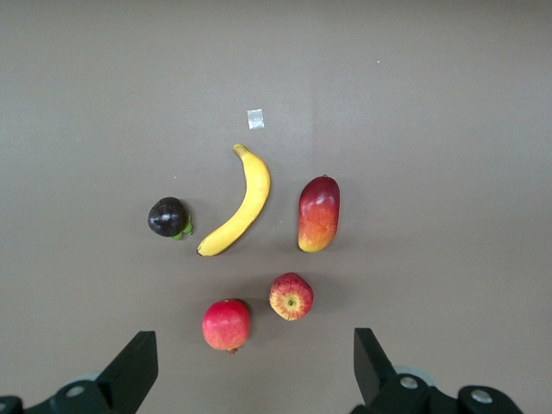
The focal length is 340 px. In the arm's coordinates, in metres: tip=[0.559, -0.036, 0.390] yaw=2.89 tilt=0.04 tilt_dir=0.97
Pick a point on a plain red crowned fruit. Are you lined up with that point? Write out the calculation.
Plain red crowned fruit: pixel (225, 325)
Spot straight below the gripper: (276, 217)
Offset right in the picture ~ -0.079 m
Offset up in the picture ~ -0.159 m
Picture right, in the arm's axes = (cos(yaw), sin(yaw)) = (cos(2.89), sin(2.89)) = (-0.969, 0.249)
Picture up, in the arm's axes = (-sin(yaw), cos(yaw)) = (-0.249, -0.969)
Move = offset right * picture right + offset up * picture up = -0.079 * (-0.969, 0.249) + (-0.159) * (-0.249, -0.969) = (0.116, 0.134) m
New position = tip + move = (0.559, -0.036) + (0.116, 0.134) = (0.675, 0.098) m
Distance to move = sqrt(0.116**2 + 0.134**2) = 0.177 m
Lined up (within 0.02 m)? 0.177 >= 0.02, so no
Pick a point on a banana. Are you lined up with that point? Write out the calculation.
Banana: pixel (219, 241)
Spot straight below the gripper: (276, 217)
Offset right in the picture ~ -0.089 m
Offset up in the picture ~ -0.031 m
Picture right, in the arm's axes = (cos(yaw), sin(yaw)) = (cos(2.89), sin(2.89)) = (-0.969, 0.249)
Picture up, in the arm's axes = (-sin(yaw), cos(yaw)) = (-0.249, -0.969)
Move = offset right * picture right + offset up * picture up = -0.089 * (-0.969, 0.249) + (-0.031) * (-0.249, -0.969) = (0.094, 0.008) m
New position = tip + move = (0.559, -0.036) + (0.094, 0.008) = (0.653, -0.028) m
Distance to move = sqrt(0.094**2 + 0.008**2) = 0.094 m
Lined up (within 0.02 m)? 0.094 >= 0.02, so no
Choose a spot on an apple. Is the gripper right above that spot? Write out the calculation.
Apple: pixel (291, 295)
Spot straight below the gripper: (276, 217)
Offset right in the picture ~ 0.024 m
Offset up in the picture ~ -0.113 m
Picture right, in the arm's axes = (cos(yaw), sin(yaw)) = (cos(2.89), sin(2.89)) = (-0.969, 0.249)
Picture up, in the arm's axes = (-sin(yaw), cos(yaw)) = (-0.249, -0.969)
Move = offset right * picture right + offset up * picture up = 0.024 * (-0.969, 0.249) + (-0.113) * (-0.249, -0.969) = (0.005, 0.115) m
New position = tip + move = (0.559, -0.036) + (0.005, 0.115) = (0.564, 0.079) m
Distance to move = sqrt(0.005**2 + 0.115**2) = 0.115 m
Lined up (within 0.02 m)? 0.115 >= 0.02, so no
